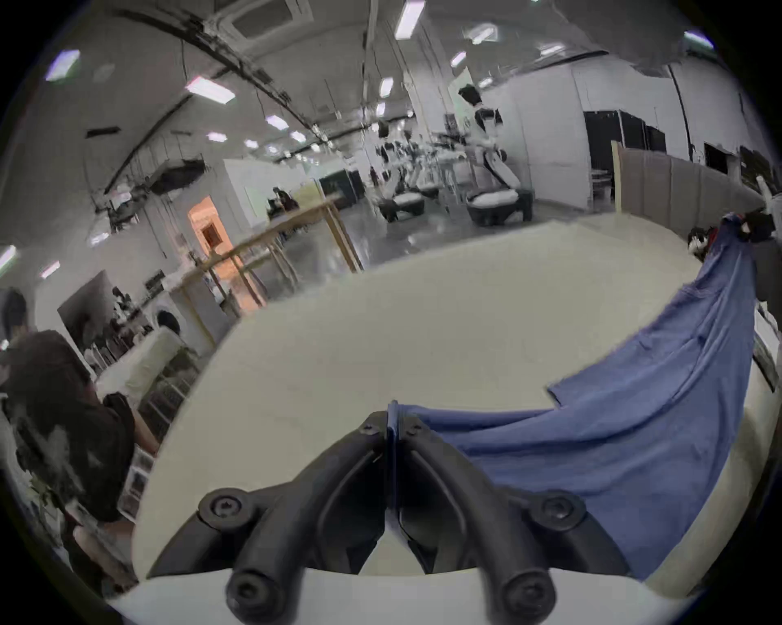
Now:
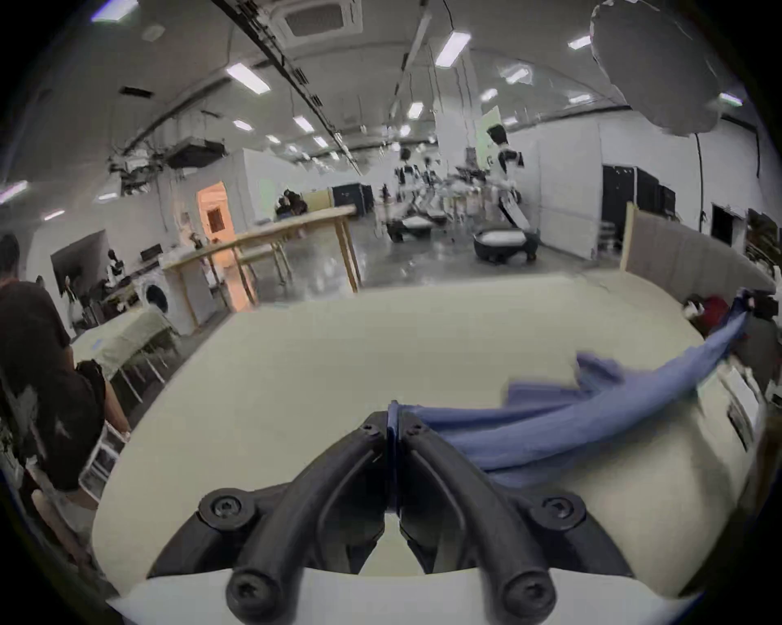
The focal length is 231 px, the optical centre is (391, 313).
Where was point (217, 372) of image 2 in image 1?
[232, 375]
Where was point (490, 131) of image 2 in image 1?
[461, 92]
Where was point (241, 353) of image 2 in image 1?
[252, 353]
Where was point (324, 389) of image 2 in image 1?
[330, 371]
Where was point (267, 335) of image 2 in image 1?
[274, 332]
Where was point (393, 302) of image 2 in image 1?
[390, 277]
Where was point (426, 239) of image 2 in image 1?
[421, 214]
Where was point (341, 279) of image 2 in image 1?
[345, 269]
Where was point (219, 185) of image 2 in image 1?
[207, 201]
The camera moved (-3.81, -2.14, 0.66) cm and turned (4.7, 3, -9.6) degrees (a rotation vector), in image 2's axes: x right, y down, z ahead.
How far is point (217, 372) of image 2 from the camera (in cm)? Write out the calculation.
Match in image 1: (232, 375)
Lens distortion: too large to triangulate
Depth ≈ 54.2 cm
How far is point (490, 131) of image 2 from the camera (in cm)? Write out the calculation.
Match in image 1: (461, 92)
Lens distortion: too large to triangulate
Depth ≈ 173.0 cm
